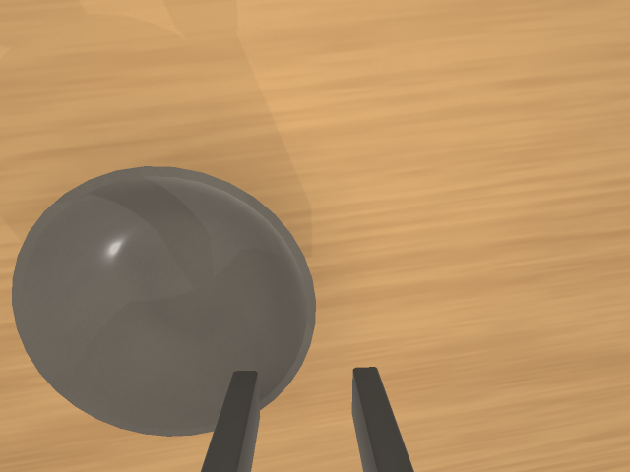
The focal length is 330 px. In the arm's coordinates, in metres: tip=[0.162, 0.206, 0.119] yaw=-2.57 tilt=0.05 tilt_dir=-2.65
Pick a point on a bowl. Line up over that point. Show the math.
Bowl: at (161, 298)
Spot straight below the gripper: (301, 345)
Gap right in the image: about -0.057 m
Gap up in the image: about 0.027 m
Image right, in the arm's axes = (cos(yaw), sin(yaw)) = (cos(-2.57), sin(-2.57)) = (-0.841, -0.541)
Image up, in the arm's axes = (-sin(yaw), cos(yaw)) = (0.541, -0.841)
Move = gap right * image right + gap up * image up = -0.057 * (-0.841, -0.541) + 0.027 * (0.541, -0.841) = (0.063, 0.008) m
Target = tip + move = (0.162, 0.206) + (0.063, 0.008) = (0.225, 0.214) m
Distance to move = sqrt(0.063^2 + 0.008^2) = 0.064 m
Lined up to begin with (within 0.02 m)? 0.064 >= 0.02, so no
